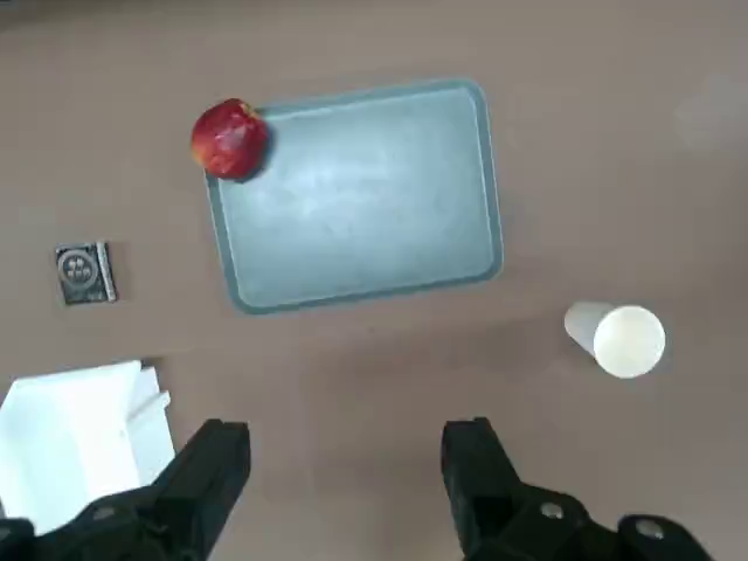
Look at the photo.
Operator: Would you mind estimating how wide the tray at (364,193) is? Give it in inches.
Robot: 9.9 inches
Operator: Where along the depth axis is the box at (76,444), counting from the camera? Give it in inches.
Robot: 23.5 inches
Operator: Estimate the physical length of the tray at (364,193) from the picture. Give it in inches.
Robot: 14.0 inches
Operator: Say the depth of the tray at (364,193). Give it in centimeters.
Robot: 56.3 centimeters
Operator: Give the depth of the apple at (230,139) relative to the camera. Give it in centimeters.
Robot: 51.2 centimeters
